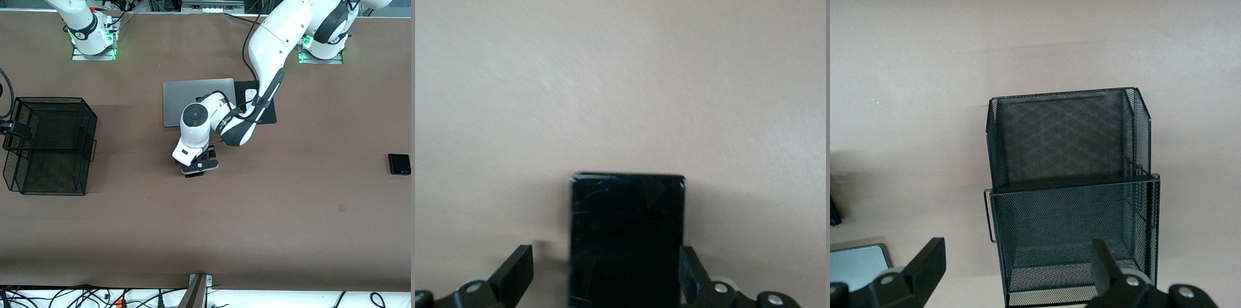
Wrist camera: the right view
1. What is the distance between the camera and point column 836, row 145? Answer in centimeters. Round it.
49 centimeters
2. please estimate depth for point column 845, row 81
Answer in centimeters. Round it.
46 centimeters
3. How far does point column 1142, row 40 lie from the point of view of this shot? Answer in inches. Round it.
18 inches
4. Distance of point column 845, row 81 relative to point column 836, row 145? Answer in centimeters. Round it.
13 centimeters
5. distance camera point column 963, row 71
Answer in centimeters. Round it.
46 centimeters
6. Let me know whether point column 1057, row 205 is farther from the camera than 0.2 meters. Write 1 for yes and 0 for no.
1
